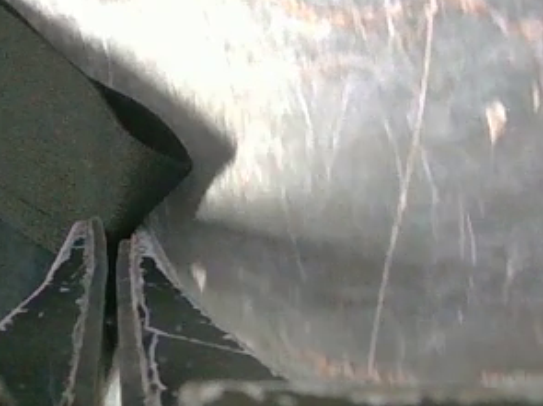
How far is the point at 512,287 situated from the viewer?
133mm

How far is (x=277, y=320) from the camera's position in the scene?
5.75 inches

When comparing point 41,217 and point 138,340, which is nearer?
point 138,340

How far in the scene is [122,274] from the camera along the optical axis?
112mm

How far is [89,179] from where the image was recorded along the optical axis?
149 mm

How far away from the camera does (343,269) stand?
0.141m

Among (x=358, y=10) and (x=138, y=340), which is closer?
(x=138, y=340)

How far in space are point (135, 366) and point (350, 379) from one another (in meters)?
0.068

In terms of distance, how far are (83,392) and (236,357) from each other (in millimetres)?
19

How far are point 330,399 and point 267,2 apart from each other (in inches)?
4.34

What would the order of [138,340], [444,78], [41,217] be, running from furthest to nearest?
[41,217] → [444,78] → [138,340]

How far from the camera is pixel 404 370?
0.140m

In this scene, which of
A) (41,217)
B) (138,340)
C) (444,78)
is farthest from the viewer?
(41,217)

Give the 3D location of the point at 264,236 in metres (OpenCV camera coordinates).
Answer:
(-0.002, 0.006, 0.144)

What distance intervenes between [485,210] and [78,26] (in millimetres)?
80

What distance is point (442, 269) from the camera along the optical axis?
0.136 meters

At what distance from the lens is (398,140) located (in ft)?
0.442

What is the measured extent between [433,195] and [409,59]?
22mm

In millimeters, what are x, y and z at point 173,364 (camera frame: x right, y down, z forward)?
(-10, 16, 82)

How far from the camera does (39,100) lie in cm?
15.1

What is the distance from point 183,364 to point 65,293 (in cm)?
2.8

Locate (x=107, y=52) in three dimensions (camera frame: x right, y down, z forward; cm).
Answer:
(-3.1, -2.9, 14.8)
